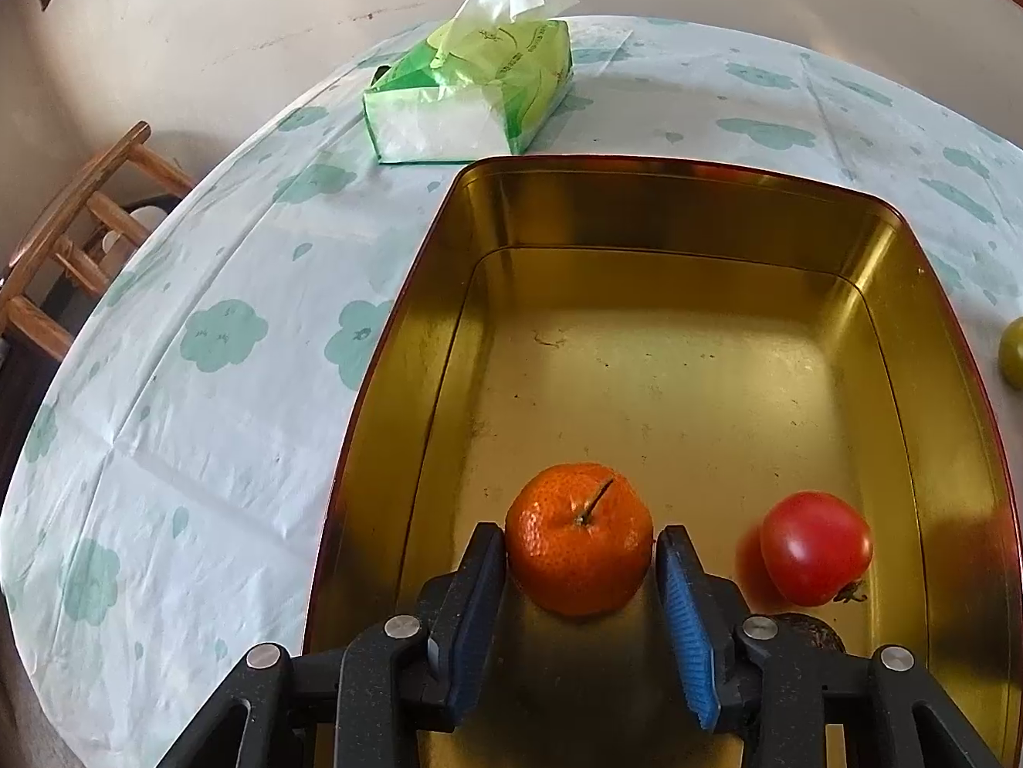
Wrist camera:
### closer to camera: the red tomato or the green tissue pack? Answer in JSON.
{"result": "red tomato"}

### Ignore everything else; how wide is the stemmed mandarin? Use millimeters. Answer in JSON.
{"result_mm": 36}

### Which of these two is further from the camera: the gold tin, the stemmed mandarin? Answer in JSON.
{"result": "gold tin"}

